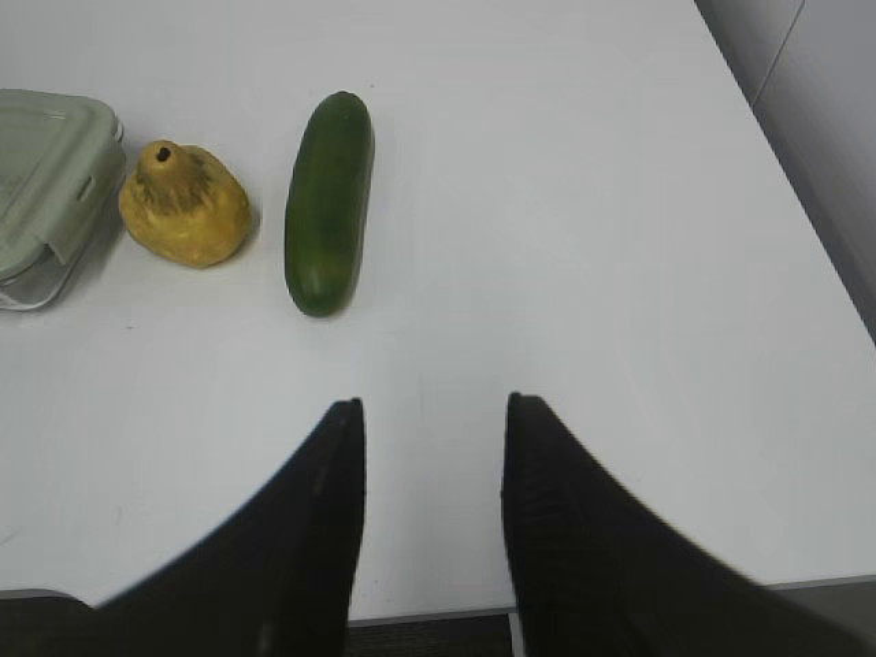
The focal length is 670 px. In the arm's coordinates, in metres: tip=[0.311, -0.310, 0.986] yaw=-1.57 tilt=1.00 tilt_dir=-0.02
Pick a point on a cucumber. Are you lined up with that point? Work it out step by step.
Cucumber: pixel (330, 185)
Spot straight below the gripper: (412, 621)
Error right in the picture ≈ -0.050 m
Error up in the picture ≈ 0.233 m
Picture right, in the arm's axes = (cos(yaw), sin(yaw)) = (cos(-1.57), sin(-1.57)) = (0.001, -1.000)
Picture up, in the arm's axes = (-sin(yaw), cos(yaw)) = (1.000, 0.001)
Move = error right × picture right + error up × picture up = -0.050 × (0.001, -1.000) + 0.233 × (1.000, 0.001) = (0.233, 0.050) m
Target = tip + move = (0.311, -0.310) + (0.233, 0.050) = (0.544, -0.260) m
Distance to move = √(0.233² + 0.050²) = 0.238 m
Lined up (within 0.02 m)? 0.238 ≥ 0.02, so no
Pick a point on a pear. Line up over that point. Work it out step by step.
Pear: pixel (184, 205)
Spot straight below the gripper: (412, 621)
Error right in the picture ≈ -0.125 m
Error up in the picture ≈ 0.200 m
Picture right, in the arm's axes = (cos(yaw), sin(yaw)) = (cos(-1.57), sin(-1.57)) = (0.001, -1.000)
Picture up, in the arm's axes = (-sin(yaw), cos(yaw)) = (1.000, 0.001)
Move = error right × picture right + error up × picture up = -0.125 × (0.001, -1.000) + 0.200 × (1.000, 0.001) = (0.200, 0.125) m
Target = tip + move = (0.311, -0.310) + (0.200, 0.125) = (0.511, -0.185) m
Distance to move = √(0.200² + 0.125²) = 0.236 m
Lined up before the move (within 0.02 m)? 0.236 ≥ 0.02, so no
